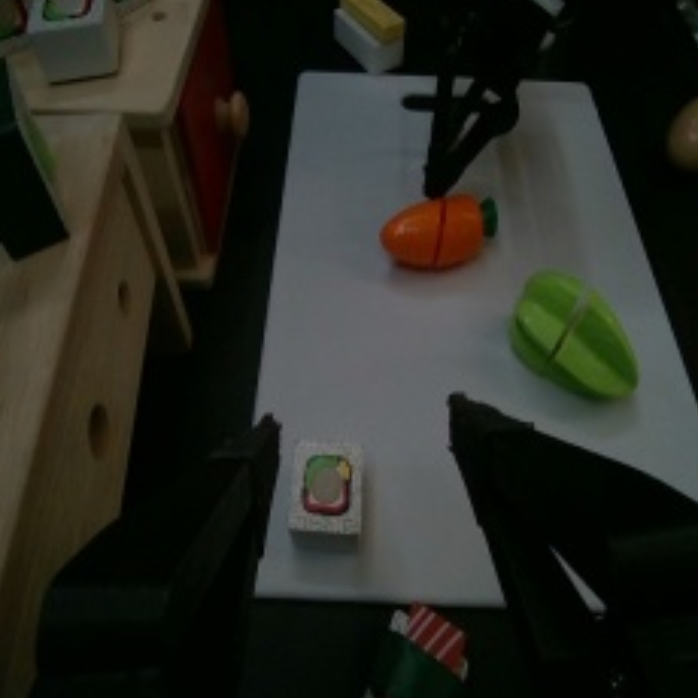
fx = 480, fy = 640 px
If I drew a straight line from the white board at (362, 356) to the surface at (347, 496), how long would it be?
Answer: 7.9cm.
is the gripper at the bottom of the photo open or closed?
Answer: the gripper is open.
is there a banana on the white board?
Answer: no, there's no banana on the board.
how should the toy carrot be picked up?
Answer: gently, gripping both halves together
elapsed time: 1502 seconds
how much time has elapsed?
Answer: 1502 seconds have elapsed.
